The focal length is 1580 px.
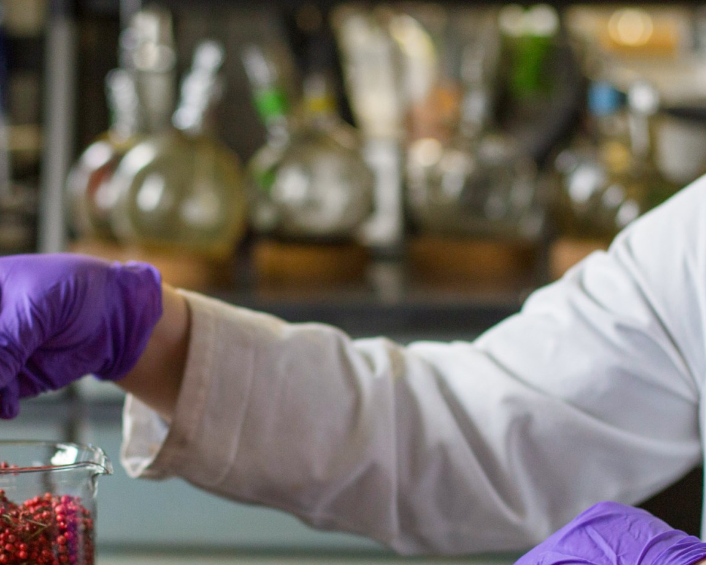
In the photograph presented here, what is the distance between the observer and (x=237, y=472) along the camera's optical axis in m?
1.25

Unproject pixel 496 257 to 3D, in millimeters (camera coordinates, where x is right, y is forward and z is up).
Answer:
(215, 2371, 38)

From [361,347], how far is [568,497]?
0.22 meters

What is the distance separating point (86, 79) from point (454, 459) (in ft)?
4.59

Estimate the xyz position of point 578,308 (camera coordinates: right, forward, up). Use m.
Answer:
(0.19, 1.33, -0.02)

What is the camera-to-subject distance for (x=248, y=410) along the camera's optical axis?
1241 mm

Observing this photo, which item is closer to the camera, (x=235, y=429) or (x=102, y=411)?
(x=235, y=429)

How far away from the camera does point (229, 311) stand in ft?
4.16

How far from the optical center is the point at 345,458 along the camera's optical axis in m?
1.26

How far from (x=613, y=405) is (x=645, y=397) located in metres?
0.03

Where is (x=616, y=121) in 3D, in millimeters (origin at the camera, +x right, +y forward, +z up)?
(394, 2365, 239)

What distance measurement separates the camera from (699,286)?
50.9 inches

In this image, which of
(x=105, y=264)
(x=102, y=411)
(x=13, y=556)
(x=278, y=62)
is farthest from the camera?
(x=278, y=62)

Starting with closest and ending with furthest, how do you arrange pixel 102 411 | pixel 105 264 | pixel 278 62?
pixel 105 264, pixel 102 411, pixel 278 62

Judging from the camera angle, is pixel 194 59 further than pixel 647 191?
Yes

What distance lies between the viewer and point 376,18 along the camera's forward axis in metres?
2.70

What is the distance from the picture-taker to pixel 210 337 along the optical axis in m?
1.23

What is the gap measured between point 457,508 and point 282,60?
56.9 inches

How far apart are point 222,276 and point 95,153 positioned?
0.81ft

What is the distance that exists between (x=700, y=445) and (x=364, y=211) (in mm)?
1019

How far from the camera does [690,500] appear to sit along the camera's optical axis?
1.37 metres

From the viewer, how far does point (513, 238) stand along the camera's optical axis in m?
2.38

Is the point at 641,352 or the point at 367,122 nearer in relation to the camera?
the point at 641,352
